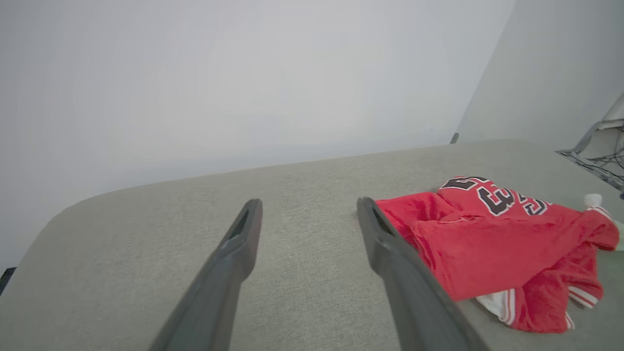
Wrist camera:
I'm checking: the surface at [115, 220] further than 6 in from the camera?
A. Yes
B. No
A. Yes
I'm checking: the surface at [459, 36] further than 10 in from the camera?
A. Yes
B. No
A. Yes
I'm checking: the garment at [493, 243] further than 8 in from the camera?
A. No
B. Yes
B. Yes
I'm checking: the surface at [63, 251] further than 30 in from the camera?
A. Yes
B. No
B. No
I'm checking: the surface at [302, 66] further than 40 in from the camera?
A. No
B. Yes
A. No
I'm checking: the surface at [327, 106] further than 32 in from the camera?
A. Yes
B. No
B. No
